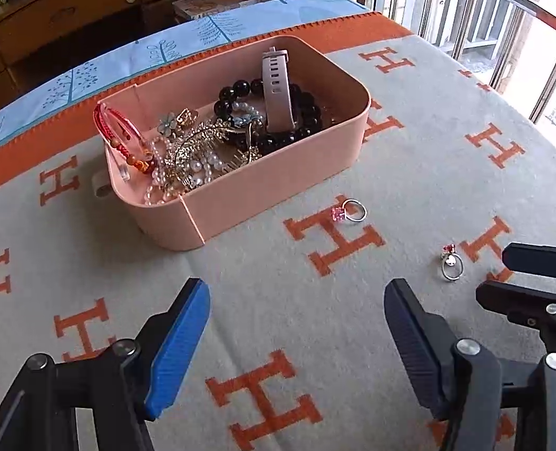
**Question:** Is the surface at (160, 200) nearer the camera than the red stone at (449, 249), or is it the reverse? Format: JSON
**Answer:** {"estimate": "red stone at (449, 249)"}

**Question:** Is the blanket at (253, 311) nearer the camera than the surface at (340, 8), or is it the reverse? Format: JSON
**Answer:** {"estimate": "blanket at (253, 311)"}

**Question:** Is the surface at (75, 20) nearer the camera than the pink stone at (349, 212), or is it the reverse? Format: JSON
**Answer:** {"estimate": "pink stone at (349, 212)"}

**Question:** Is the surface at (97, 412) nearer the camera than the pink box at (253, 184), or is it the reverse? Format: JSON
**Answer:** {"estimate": "surface at (97, 412)"}

